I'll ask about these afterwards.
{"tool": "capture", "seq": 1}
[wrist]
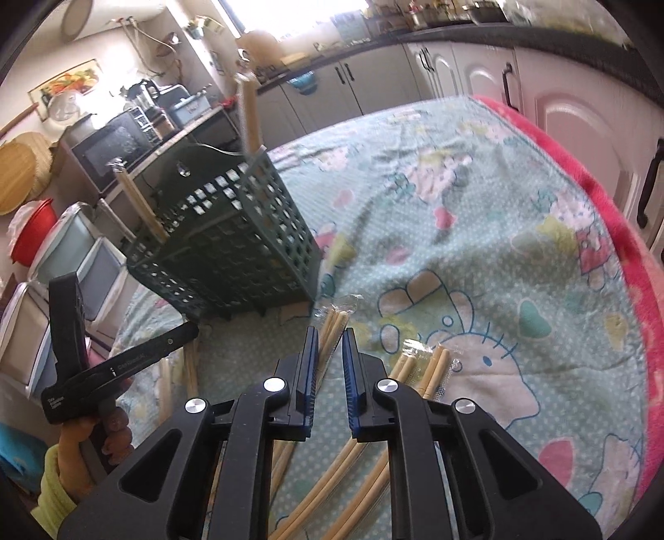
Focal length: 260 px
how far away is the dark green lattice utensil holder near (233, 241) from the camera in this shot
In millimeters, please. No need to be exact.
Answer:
about 172 millimeters
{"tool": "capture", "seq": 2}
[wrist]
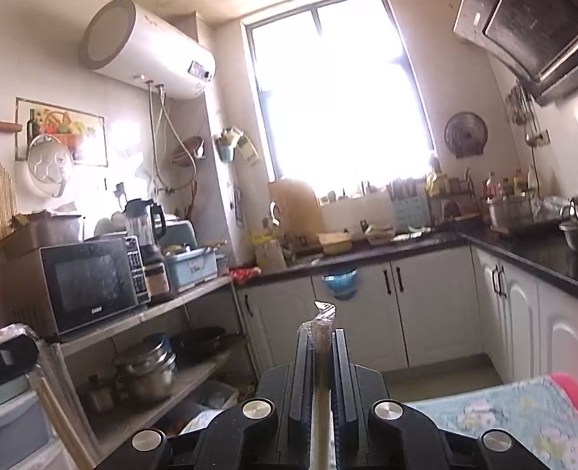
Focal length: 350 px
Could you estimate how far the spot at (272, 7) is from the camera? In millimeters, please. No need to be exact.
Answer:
about 2374 millimeters
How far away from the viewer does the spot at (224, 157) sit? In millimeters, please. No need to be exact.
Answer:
about 2269 millimeters
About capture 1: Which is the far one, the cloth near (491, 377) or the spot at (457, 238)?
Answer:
the spot at (457, 238)
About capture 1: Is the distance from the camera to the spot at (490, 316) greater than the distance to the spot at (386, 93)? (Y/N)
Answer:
N
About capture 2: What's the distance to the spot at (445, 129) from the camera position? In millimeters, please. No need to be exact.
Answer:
about 2034 millimeters
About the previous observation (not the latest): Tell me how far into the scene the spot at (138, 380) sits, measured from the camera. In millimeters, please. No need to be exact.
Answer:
about 251 millimeters
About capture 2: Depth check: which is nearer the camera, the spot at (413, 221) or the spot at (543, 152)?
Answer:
the spot at (543, 152)
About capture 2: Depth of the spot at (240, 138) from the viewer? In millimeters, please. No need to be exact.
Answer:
about 2351 millimeters
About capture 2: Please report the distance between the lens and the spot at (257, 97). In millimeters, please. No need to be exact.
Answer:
about 2454 millimeters
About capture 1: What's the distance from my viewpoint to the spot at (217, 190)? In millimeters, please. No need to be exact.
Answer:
about 215 millimeters
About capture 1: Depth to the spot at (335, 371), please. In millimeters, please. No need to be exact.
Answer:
about 172 millimeters
